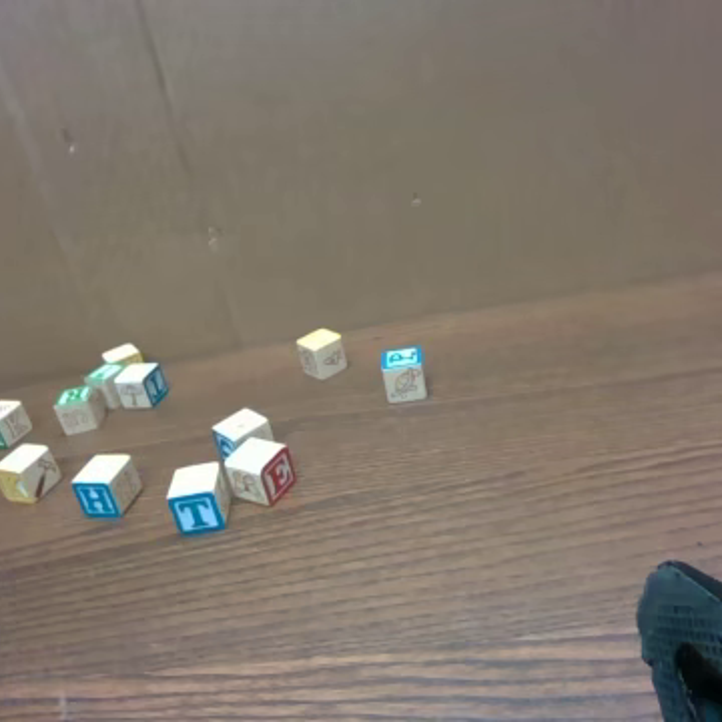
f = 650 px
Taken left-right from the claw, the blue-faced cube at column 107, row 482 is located 6 inches to the left.
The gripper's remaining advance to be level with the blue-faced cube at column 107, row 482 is 11 inches.
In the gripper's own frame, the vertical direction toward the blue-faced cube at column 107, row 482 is down.
